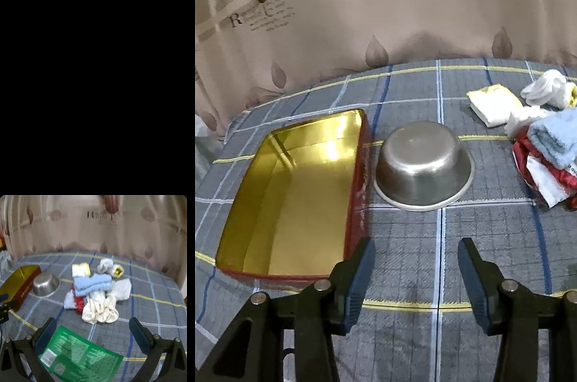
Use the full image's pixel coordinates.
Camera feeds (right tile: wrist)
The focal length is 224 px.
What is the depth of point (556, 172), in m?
0.222
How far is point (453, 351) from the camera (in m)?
0.145
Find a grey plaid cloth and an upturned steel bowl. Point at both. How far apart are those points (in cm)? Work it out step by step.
Grey plaid cloth: pixel (419, 258), depth ≈ 20.6 cm
Upturned steel bowl: pixel (424, 166), depth ≈ 23.1 cm
Difference in the image plane ≈ 9.0 cm
Depth difference = 23.1 − 20.6 = 2.5 cm
Total distance = √(difference in the image plane² + depth difference²) = √(9.0² + 2.5²) = 9.3 cm
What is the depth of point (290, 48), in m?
0.414
